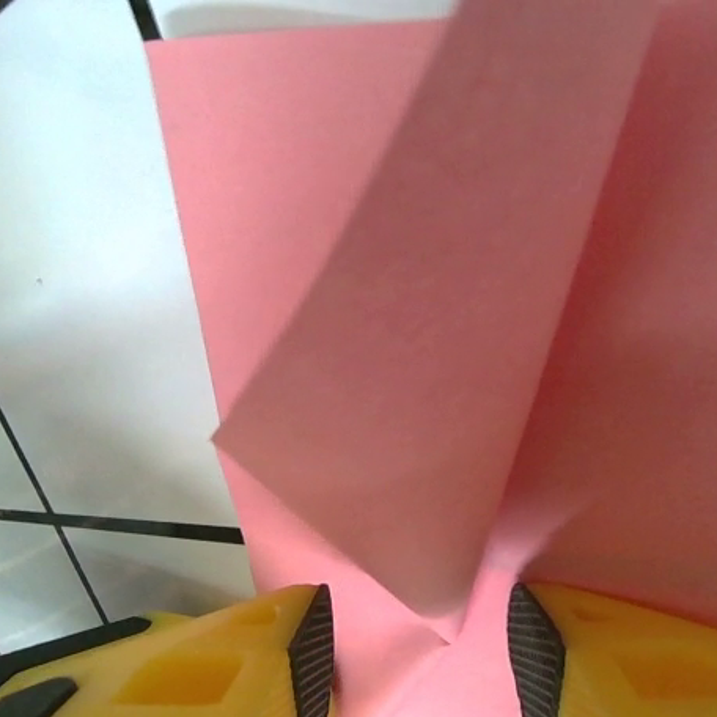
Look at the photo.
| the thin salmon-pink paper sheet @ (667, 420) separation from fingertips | 0.046 metres |
